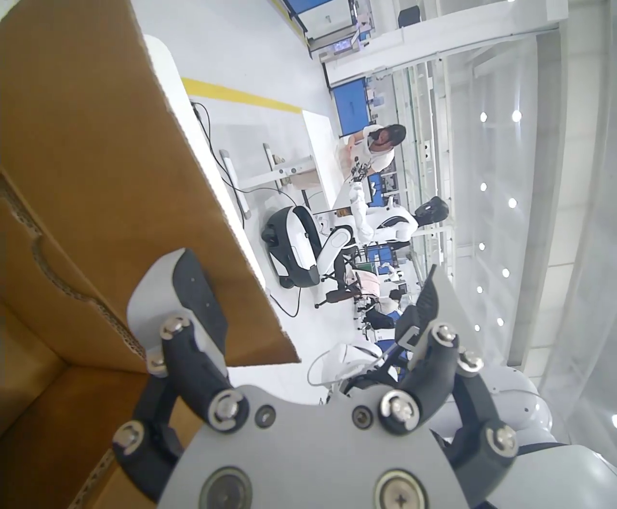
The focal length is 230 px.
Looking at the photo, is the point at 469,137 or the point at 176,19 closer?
the point at 176,19

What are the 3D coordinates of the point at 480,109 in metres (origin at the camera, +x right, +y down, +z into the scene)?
(3.580, -3.143, 4.745)

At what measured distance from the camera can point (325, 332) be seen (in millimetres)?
3144

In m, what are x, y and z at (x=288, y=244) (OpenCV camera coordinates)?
(-0.199, -0.074, 1.792)

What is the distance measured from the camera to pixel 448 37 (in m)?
3.701

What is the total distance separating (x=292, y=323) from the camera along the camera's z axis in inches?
90.32

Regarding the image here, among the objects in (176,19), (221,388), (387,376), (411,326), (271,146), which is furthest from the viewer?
(271,146)

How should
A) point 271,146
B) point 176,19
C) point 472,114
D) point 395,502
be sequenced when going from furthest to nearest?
point 472,114
point 271,146
point 176,19
point 395,502

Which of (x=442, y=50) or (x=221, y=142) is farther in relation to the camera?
(x=442, y=50)

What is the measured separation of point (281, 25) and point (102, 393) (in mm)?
4405

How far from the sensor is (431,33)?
3.778 m

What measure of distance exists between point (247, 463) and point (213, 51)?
2.393 m

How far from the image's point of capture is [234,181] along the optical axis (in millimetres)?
1681

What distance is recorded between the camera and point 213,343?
0.293ft

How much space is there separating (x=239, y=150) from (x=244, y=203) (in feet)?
1.538

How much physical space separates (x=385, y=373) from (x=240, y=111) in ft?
7.424

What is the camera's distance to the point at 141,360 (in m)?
0.178

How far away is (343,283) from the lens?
9.357 ft

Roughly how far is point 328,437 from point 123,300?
6.52 inches

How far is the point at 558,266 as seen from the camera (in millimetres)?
4177

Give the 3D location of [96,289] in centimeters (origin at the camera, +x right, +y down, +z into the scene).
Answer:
(-14.8, 2.4, 14.8)

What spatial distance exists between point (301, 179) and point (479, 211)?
5467 millimetres

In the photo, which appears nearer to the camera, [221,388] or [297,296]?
[221,388]
